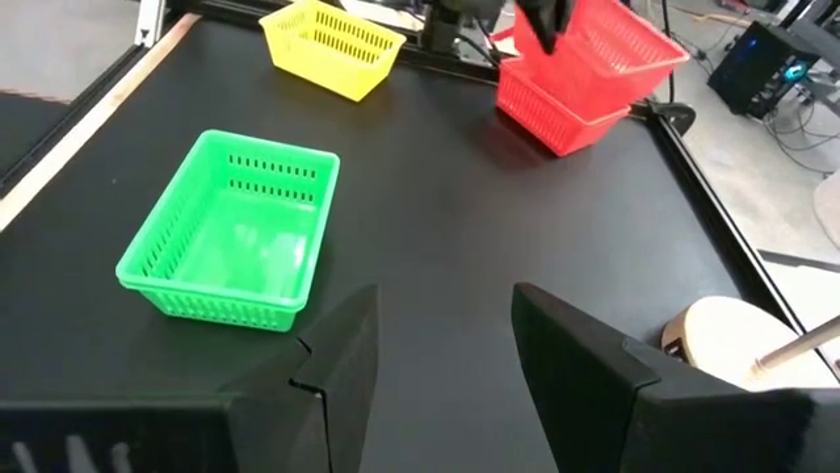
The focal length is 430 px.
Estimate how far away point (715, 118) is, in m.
2.93
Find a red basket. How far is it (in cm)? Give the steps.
Location: (567, 130)
Opposite edges: (498, 88), (602, 135)
Apparent size = sqrt((602 - 498)**2 + (135 - 88)**2) = 114 px
Physical size ~ 14.8 cm
Depth = focal length * physical size / apparent size = 430 * 14.8 / 114 = 55.8 cm
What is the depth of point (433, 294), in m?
0.37
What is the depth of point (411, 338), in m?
0.33
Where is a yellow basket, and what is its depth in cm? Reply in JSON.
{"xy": [328, 32], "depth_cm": 58.9}
